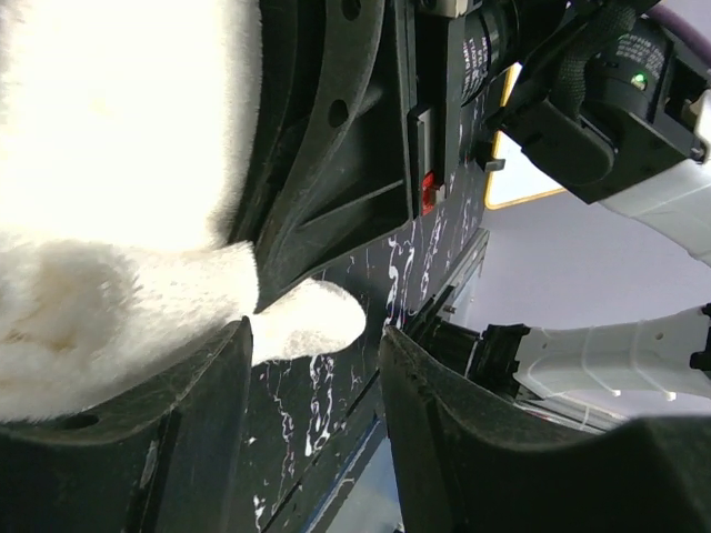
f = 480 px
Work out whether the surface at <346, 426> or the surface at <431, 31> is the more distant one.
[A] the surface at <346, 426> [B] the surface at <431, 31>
A
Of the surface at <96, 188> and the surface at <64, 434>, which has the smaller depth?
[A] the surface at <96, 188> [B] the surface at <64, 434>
B
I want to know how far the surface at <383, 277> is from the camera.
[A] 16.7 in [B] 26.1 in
A
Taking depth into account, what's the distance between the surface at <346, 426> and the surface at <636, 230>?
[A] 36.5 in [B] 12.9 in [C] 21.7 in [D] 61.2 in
C
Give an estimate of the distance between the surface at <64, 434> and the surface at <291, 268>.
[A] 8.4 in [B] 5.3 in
B
